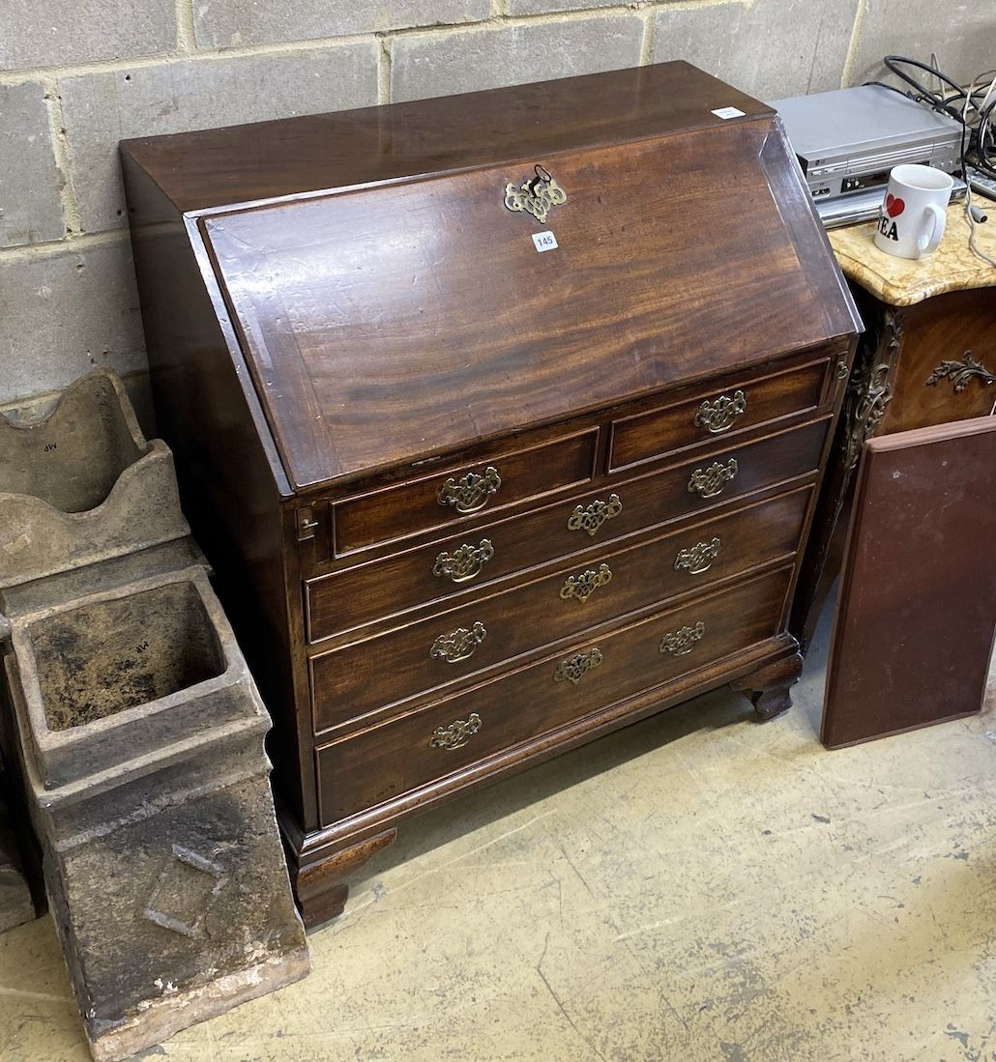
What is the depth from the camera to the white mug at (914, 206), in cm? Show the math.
Edges: (925, 165), (903, 259)
True size across the line of sight ≈ 15.4 cm
Size in the image = √((925 − 903)² + (259 − 165)²) = 97 px
Focal length ≈ 1150 px
Distance = focal length × true size / size in the image = 1150 × 15.4 / 97 = 182.6 cm
